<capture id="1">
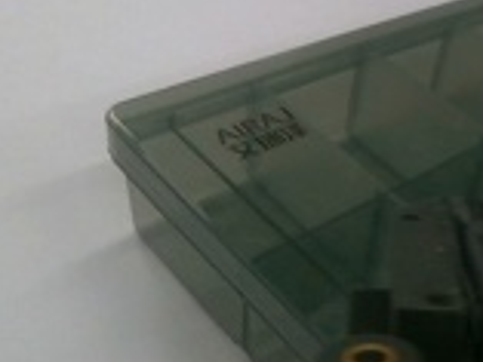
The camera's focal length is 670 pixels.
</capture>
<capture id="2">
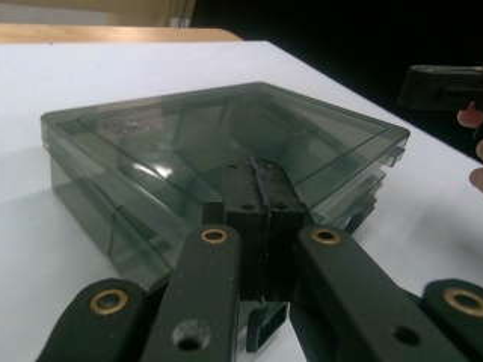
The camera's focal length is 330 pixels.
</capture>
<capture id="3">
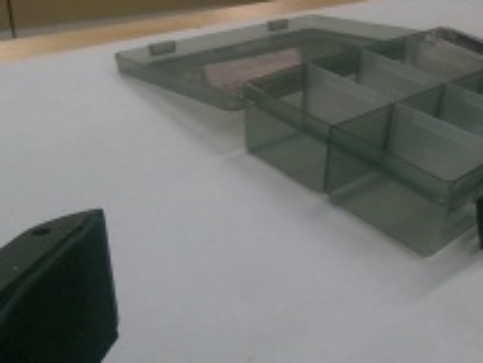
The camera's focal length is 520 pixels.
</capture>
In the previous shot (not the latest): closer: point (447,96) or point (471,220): point (447,96)
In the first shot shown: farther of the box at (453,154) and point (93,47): point (93,47)
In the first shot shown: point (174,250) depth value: 8.1 in
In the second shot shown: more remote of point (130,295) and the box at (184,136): the box at (184,136)
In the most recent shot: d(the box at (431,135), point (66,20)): 58.3 in
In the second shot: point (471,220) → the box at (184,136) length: 11.8 in
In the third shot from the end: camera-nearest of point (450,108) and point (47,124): point (450,108)
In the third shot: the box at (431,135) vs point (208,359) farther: the box at (431,135)
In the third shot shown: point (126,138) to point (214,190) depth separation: 1.7 in
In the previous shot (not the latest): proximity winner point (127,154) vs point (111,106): point (127,154)
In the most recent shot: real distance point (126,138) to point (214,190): 2.9 in
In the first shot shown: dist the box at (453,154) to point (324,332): 3.4 in
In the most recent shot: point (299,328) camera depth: 7.5 in
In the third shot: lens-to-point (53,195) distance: 10.3 in
